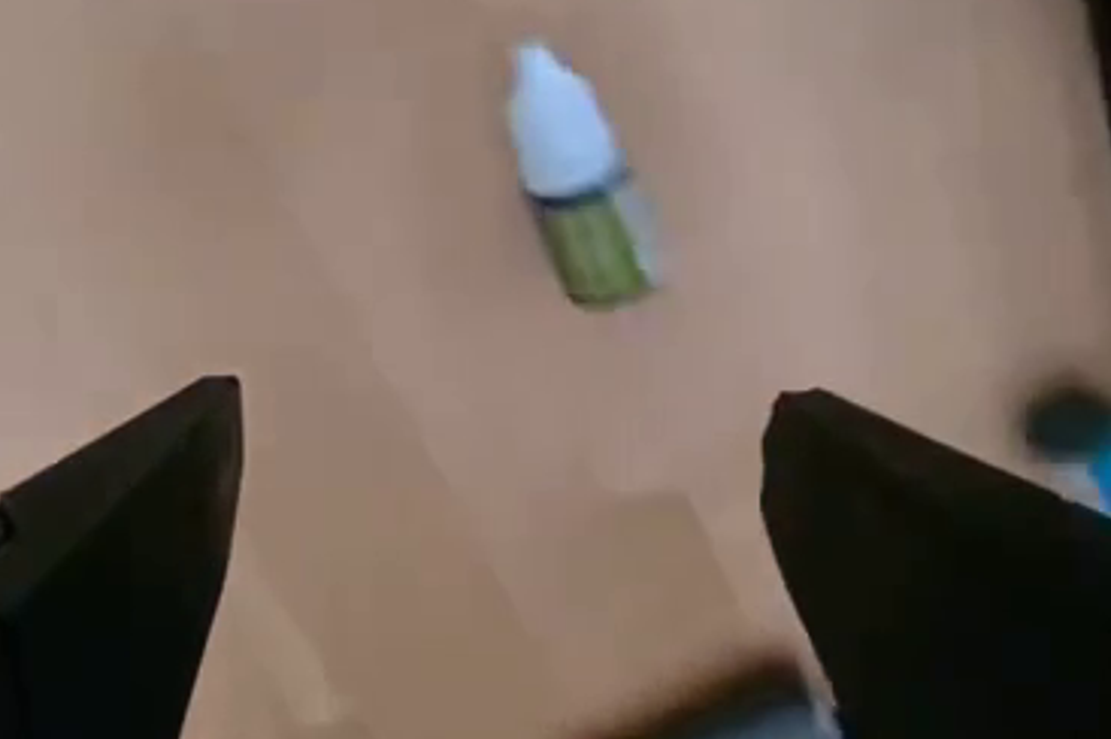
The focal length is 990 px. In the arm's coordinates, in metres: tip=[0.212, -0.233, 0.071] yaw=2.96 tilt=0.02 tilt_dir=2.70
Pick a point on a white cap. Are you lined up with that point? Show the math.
White cap: pixel (564, 152)
Going straight down, the gripper lands at: (462, 190)
Error right in the image ≈ 0.016 m
Error up in the image ≈ 0.011 m
Image right, in the arm's axes = (cos(yaw), sin(yaw)) = (cos(2.96), sin(2.96)) = (-0.984, 0.181)
Image up, in the arm's axes = (-sin(yaw), cos(yaw)) = (-0.181, -0.984)
Move = error right * image right + error up * image up = 0.016 * (-0.984, 0.181) + 0.011 * (-0.181, -0.984) = (-0.018, -0.008) m
Goal = tip + move = (0.212, -0.233) + (-0.018, -0.008) = (0.194, -0.241) m
Length of the move = sqrt((-0.018)^2 + (-0.008)^2) = 0.01970 m
Lined up (within 0.02 m)? 0.01970 < 0.02, so yes
